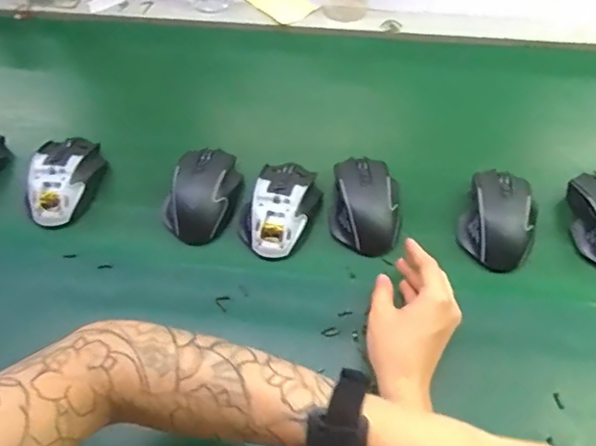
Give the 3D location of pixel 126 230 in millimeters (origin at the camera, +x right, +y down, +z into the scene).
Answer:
(-183, 8, 603)

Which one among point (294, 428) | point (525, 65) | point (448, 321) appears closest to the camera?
point (294, 428)

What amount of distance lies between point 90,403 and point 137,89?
1.935 feet

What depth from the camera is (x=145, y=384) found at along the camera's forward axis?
1.125 feet

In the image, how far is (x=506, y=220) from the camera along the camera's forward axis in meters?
0.564

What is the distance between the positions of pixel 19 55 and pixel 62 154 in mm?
271

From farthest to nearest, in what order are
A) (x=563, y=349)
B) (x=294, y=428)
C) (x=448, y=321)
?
(x=563, y=349) → (x=448, y=321) → (x=294, y=428)

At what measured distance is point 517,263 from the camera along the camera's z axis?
567mm

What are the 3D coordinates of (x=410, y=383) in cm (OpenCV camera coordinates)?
(8.9, 12.7, 44.4)

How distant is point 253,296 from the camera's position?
21.86 inches

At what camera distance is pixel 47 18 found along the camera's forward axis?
2.758 ft

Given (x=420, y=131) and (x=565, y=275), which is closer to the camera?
(x=565, y=275)

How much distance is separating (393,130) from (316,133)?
112mm

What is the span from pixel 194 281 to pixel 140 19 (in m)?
0.476

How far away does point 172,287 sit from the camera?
567 millimetres

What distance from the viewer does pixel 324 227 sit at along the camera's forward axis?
0.602m

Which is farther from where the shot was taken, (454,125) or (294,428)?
(454,125)

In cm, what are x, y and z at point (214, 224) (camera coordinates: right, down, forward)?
(-8.9, 0.1, 59.7)

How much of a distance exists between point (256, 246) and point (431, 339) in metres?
0.208

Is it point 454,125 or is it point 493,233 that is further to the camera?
point 454,125

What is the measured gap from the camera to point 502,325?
529 mm

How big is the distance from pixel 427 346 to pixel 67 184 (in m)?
0.413

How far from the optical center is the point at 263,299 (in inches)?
21.74
